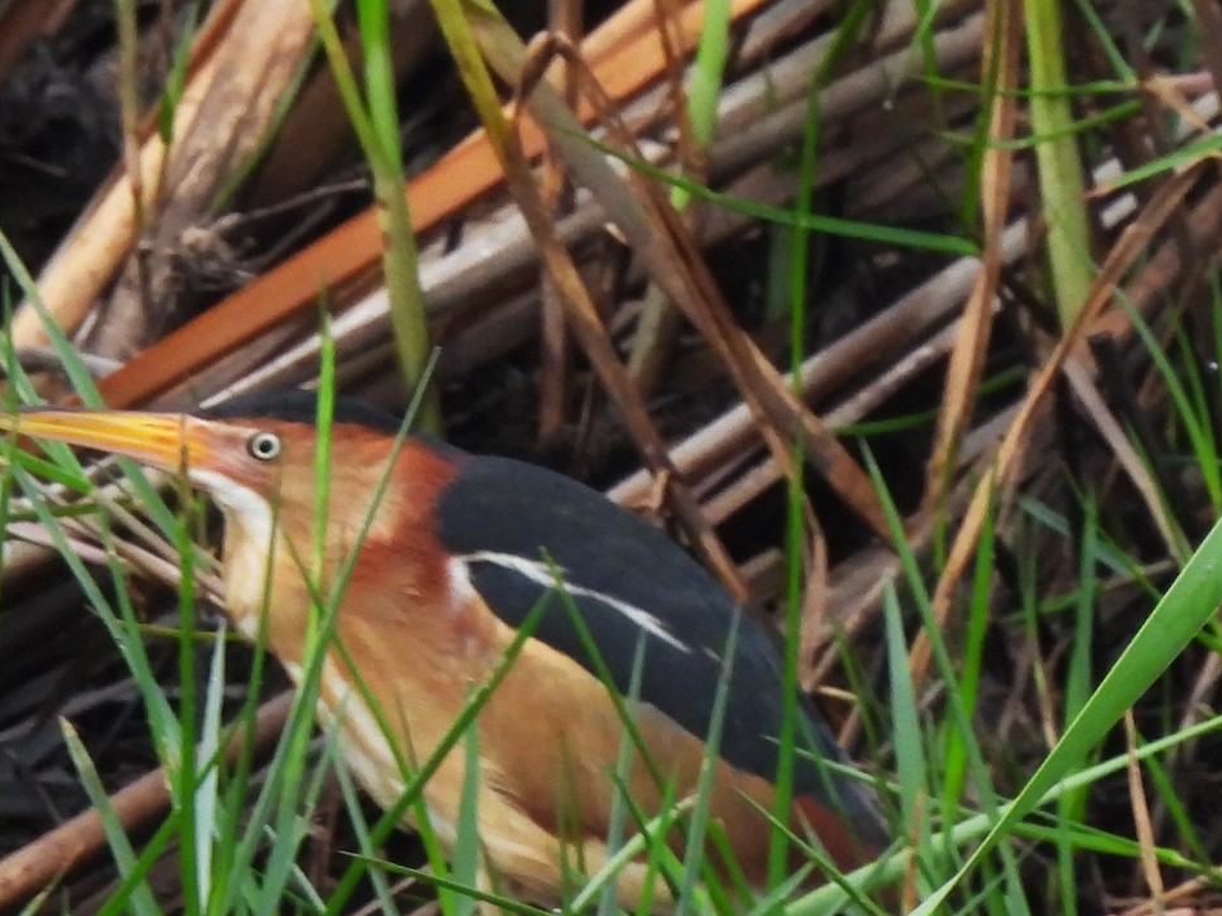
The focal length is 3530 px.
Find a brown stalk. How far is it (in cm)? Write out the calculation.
Pixel: (1034, 407)
Endpoints: (910, 670), (1193, 170)
Size in the image = √((1193 - 910)² + (670 - 170)²) = 575 px
Actual size ≈ 12.4 cm
Distance = focal length × actual size / size in the image = 3530 × 12.4 / 575 = 76.1 cm
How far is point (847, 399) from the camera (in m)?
0.86
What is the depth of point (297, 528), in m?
0.81
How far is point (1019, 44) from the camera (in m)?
0.78
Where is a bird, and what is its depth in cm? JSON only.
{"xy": [495, 642], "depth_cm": 79.2}
